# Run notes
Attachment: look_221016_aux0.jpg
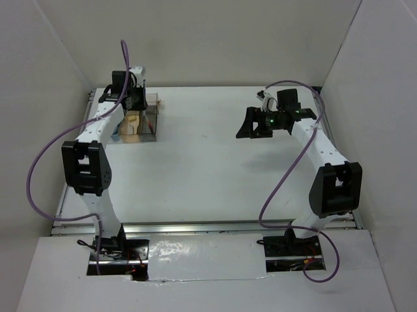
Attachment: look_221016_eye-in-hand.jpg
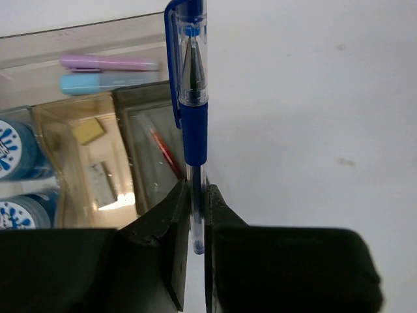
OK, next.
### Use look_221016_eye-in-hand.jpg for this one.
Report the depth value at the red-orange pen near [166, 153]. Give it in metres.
0.333 m.

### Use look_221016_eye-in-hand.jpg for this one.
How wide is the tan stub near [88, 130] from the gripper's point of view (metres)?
0.034 m.

